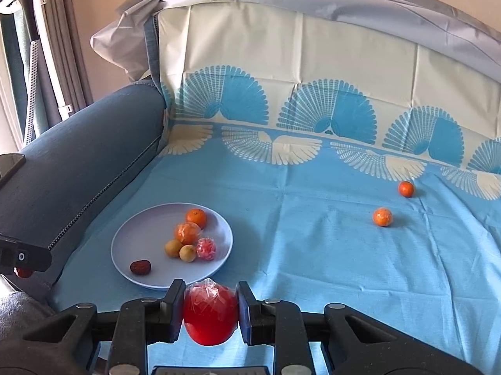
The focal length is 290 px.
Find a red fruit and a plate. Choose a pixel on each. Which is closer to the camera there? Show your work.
Red fruit: pixel (210, 305), depth ≈ 11.8 cm
Plate: pixel (143, 236), depth ≈ 50.3 cm
Comparison: 11.8 < 50.3
Answer: red fruit
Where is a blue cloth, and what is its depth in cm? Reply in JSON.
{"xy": [442, 275], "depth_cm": 37.7}
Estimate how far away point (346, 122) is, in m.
0.70
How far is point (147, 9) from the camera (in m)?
0.68
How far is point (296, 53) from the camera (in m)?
0.65
